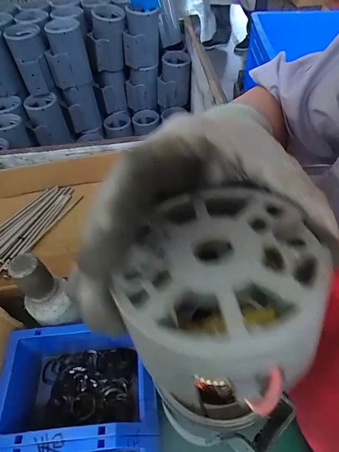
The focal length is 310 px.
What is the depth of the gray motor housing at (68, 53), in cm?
74.9
